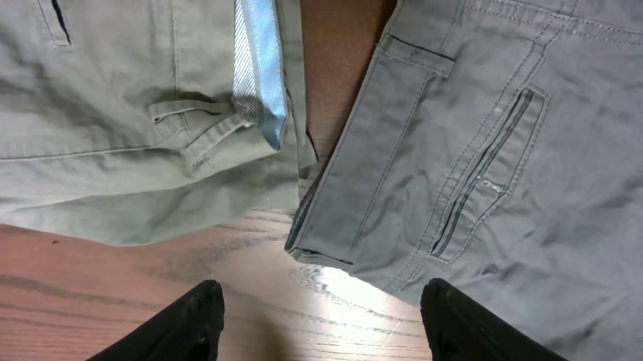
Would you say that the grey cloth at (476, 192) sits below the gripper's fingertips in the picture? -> no
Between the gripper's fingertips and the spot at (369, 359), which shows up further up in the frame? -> the gripper's fingertips
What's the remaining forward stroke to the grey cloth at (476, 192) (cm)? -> 14
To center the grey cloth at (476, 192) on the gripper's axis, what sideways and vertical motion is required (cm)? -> right 11, down 4
